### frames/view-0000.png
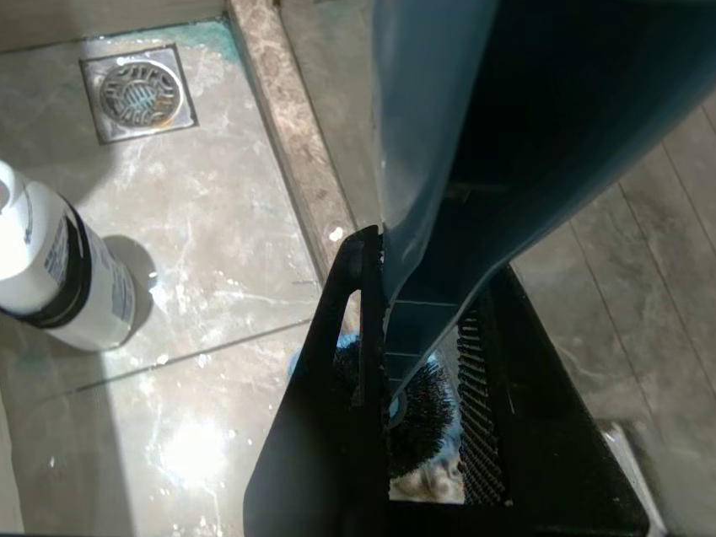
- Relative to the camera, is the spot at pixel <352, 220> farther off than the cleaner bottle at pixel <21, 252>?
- Yes
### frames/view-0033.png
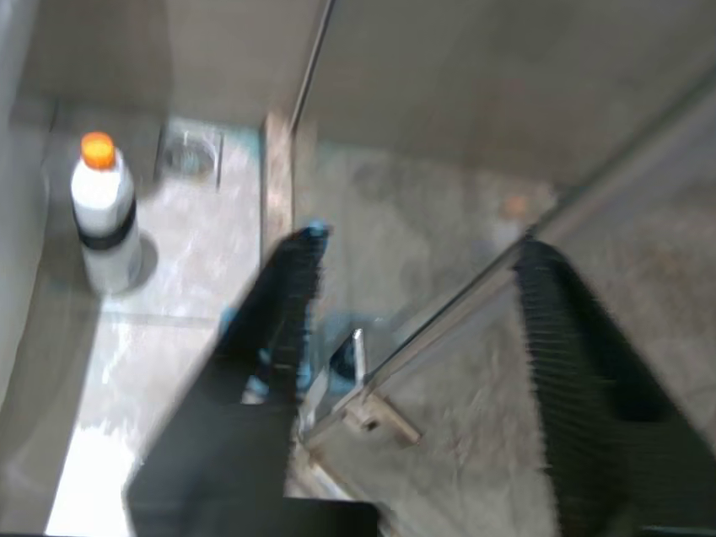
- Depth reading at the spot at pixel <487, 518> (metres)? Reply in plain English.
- From the viewpoint of this photo, the spot at pixel <487, 518> is 0.667m away.
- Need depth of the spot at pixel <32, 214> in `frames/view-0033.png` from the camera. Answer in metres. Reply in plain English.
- Looking through the camera, the spot at pixel <32, 214> in `frames/view-0033.png` is about 0.653m away.
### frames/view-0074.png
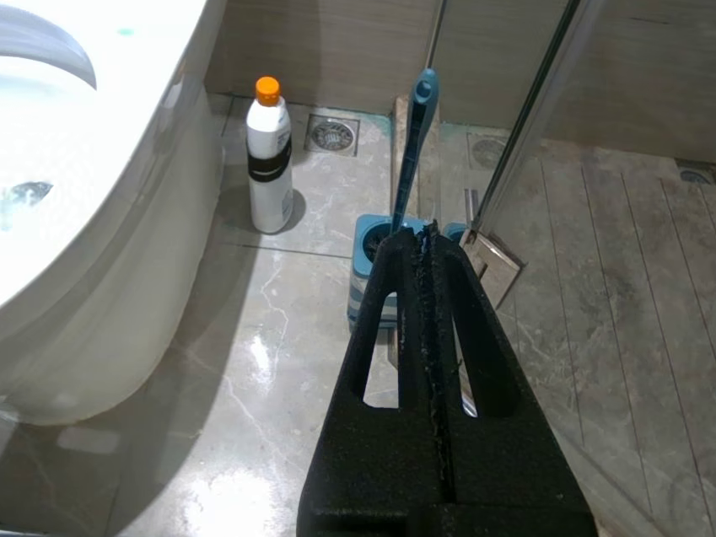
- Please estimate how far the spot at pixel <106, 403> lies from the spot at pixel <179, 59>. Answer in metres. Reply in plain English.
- The spot at pixel <106, 403> and the spot at pixel <179, 59> sit about 0.399m from each other.
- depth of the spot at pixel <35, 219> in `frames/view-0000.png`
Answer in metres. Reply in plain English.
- From where the picture was taken, the spot at pixel <35, 219> in `frames/view-0000.png` is about 0.288m away.
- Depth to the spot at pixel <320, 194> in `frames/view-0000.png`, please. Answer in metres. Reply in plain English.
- The range from the camera to the spot at pixel <320, 194> in `frames/view-0000.png` is 0.464m.
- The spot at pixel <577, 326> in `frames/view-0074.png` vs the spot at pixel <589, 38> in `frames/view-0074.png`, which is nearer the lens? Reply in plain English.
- Looking at the spot at pixel <577, 326> in `frames/view-0074.png` and the spot at pixel <589, 38> in `frames/view-0074.png`, what sits nearer the lens is the spot at pixel <589, 38> in `frames/view-0074.png`.
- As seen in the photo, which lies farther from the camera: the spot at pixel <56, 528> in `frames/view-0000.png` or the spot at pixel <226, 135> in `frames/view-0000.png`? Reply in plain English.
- Comparing how far the spot at pixel <56, 528> in `frames/view-0000.png` and the spot at pixel <226, 135> in `frames/view-0000.png` are from the camera, the farther is the spot at pixel <226, 135> in `frames/view-0000.png`.
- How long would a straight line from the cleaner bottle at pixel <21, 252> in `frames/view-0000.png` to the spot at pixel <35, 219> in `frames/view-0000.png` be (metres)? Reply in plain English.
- The estimated distance from the spot at pixel <35, 219> in `frames/view-0000.png` to the cleaner bottle at pixel <21, 252> in `frames/view-0000.png` is 0.019m.
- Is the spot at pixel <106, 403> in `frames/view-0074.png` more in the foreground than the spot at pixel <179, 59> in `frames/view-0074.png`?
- No
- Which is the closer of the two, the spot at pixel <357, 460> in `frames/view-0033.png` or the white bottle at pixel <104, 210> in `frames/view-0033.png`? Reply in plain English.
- Between the spot at pixel <357, 460> in `frames/view-0033.png` and the white bottle at pixel <104, 210> in `frames/view-0033.png`, the one more in the foreground is the white bottle at pixel <104, 210> in `frames/view-0033.png`.
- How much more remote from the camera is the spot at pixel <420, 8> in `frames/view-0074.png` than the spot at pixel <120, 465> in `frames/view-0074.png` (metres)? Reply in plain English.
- How much farther the spot at pixel <420, 8> in `frames/view-0074.png` is than the spot at pixel <120, 465> in `frames/view-0074.png` from the camera: 0.233m.
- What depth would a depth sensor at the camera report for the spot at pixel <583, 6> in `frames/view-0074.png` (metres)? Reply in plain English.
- The camera's distance to the spot at pixel <583, 6> in `frames/view-0074.png` comes out to 0.336m.
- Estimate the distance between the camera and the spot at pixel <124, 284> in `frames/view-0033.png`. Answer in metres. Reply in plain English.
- The estimated depth of the spot at pixel <124, 284> in `frames/view-0033.png` from the camera is 0.672m.
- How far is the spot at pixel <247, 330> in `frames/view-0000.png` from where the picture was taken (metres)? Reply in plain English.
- Along the camera's viewing axis, the spot at pixel <247, 330> in `frames/view-0000.png` is 0.472m out.
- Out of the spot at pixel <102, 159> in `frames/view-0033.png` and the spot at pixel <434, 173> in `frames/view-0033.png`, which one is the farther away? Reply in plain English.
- Looking at the spot at pixel <102, 159> in `frames/view-0033.png` and the spot at pixel <434, 173> in `frames/view-0033.png`, the one further back is the spot at pixel <434, 173> in `frames/view-0033.png`.
